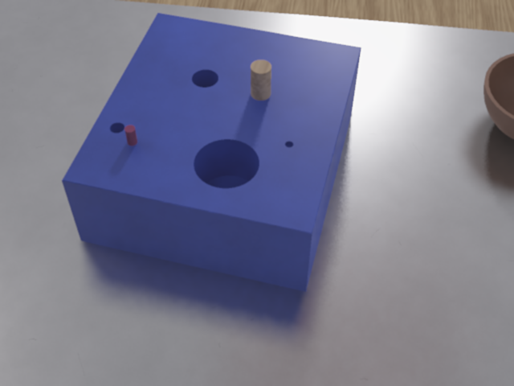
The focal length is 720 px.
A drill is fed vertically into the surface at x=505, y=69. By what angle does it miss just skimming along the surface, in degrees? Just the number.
16
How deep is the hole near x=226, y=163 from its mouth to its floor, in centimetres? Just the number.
3.8
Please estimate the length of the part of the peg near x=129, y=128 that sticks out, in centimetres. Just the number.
1.3
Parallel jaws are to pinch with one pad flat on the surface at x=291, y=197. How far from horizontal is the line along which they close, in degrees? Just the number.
90
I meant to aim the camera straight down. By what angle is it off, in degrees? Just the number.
39
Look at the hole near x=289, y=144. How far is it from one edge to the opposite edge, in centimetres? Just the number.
0.6
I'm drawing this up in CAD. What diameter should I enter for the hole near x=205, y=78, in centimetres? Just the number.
2.0
